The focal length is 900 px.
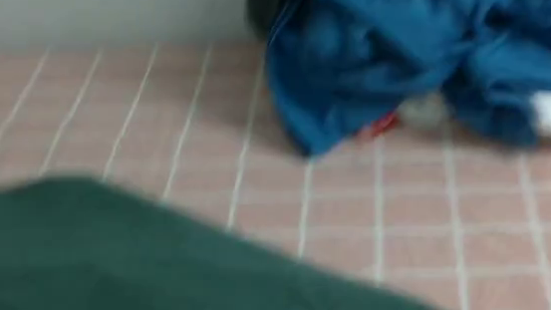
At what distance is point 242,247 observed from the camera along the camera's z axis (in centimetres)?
54.0

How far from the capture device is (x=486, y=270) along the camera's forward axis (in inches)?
20.28

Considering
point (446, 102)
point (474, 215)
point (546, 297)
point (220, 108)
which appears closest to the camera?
point (546, 297)

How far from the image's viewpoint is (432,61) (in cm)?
59.3

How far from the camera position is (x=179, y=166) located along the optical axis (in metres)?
0.65

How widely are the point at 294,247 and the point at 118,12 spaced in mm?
331

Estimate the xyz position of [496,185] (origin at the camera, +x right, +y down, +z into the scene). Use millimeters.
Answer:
(144, 20, 580)

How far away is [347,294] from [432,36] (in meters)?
0.19

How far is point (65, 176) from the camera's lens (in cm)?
64.2

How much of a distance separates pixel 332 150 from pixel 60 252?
0.20 meters

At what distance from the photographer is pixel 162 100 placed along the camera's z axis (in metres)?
0.73

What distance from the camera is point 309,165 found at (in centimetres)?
62.6

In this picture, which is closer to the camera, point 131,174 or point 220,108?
point 131,174

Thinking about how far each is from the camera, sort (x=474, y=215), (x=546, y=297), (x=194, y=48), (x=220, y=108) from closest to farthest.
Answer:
(x=546, y=297)
(x=474, y=215)
(x=220, y=108)
(x=194, y=48)

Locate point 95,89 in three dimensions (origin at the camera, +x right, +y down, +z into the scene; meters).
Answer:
(-0.148, -0.054, 0.759)

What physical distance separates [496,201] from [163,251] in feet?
0.69

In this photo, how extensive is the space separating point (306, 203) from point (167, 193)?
9.8 cm

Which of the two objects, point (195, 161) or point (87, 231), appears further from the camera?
point (195, 161)

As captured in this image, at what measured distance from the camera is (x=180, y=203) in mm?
610

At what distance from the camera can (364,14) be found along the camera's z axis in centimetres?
59.1

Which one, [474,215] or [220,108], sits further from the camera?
[220,108]

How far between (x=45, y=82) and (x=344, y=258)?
35.8cm

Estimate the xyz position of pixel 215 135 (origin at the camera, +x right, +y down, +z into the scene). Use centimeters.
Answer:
(-4.4, -1.5, 67.5)
